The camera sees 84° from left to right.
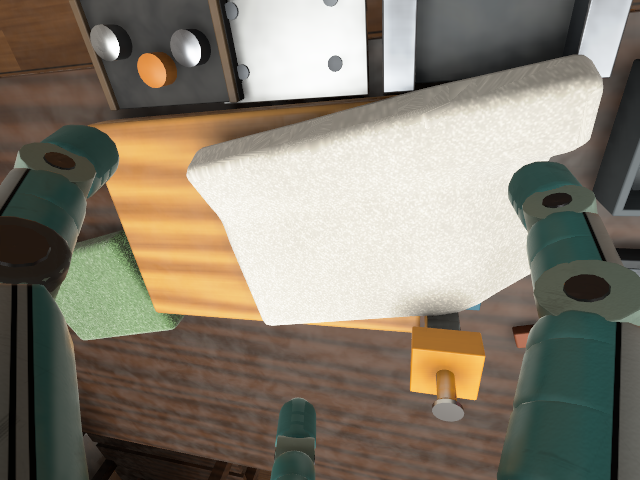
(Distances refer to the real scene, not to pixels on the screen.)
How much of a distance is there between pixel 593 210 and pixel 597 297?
3.3 cm

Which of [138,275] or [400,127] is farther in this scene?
[138,275]

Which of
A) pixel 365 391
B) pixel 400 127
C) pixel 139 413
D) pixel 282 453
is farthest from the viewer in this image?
pixel 139 413

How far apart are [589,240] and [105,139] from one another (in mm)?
131

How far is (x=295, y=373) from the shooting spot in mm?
708

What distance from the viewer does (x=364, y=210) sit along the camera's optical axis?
0.356 m

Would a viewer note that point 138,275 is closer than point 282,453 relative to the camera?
No

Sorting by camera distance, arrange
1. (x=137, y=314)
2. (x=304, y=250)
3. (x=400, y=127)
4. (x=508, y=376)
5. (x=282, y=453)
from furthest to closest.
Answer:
1. (x=137, y=314)
2. (x=508, y=376)
3. (x=304, y=250)
4. (x=400, y=127)
5. (x=282, y=453)

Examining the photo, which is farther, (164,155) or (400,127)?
(164,155)

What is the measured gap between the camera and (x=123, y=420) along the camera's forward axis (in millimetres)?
1004

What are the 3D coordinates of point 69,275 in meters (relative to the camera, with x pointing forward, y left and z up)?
(0.629, 0.447, -0.063)

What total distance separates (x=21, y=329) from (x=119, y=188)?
1.594 ft

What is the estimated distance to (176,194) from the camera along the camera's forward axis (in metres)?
0.459

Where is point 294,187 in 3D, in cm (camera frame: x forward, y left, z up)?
(34.7, 2.5, 5.2)

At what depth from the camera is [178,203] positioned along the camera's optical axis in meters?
0.465

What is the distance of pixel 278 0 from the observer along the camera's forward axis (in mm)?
367

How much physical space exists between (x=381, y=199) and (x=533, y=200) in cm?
25.1

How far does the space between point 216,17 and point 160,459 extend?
232.8cm

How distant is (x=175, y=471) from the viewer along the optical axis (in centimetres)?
202.5

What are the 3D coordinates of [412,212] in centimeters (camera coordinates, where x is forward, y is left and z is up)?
(34.3, -9.0, 2.7)

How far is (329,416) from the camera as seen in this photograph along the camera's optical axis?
0.758 meters

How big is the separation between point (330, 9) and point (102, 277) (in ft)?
1.805

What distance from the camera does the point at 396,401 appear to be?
2.232 feet
